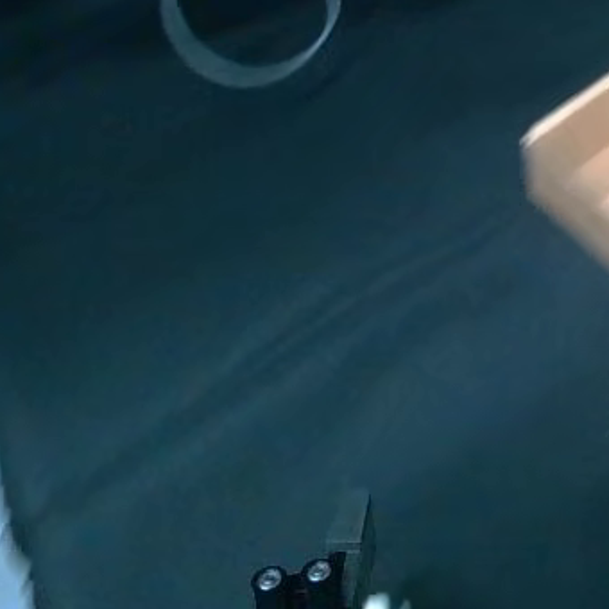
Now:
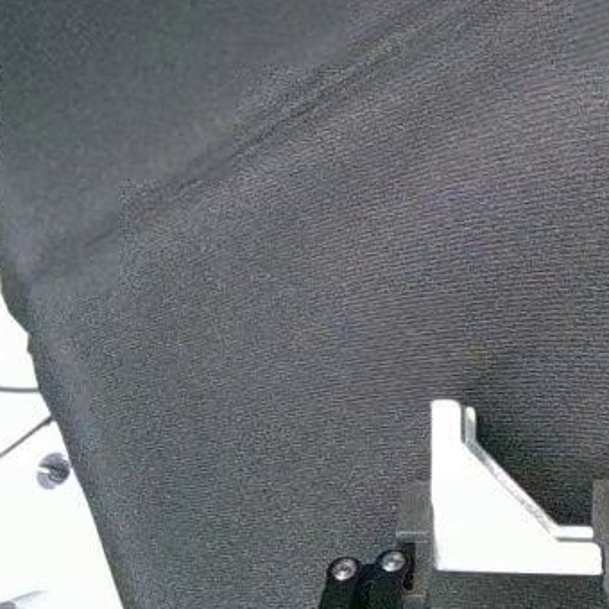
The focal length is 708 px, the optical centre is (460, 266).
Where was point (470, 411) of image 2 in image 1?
[405, 603]
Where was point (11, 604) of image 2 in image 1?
out of view
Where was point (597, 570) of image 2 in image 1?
out of view
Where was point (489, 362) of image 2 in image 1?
[416, 566]
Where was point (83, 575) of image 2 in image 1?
out of view
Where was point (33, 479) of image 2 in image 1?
out of view
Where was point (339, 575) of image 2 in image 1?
on the gripper
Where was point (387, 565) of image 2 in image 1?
on the gripper
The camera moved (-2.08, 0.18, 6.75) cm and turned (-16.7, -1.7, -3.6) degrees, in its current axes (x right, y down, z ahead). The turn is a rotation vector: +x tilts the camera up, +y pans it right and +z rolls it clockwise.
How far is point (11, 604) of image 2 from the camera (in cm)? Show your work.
In image 1: out of view, so can't triangulate
Depth by eye ≈ 48.5 cm
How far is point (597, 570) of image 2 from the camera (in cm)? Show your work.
In image 1: out of view, so can't triangulate
Depth by eye ≈ 15.8 cm
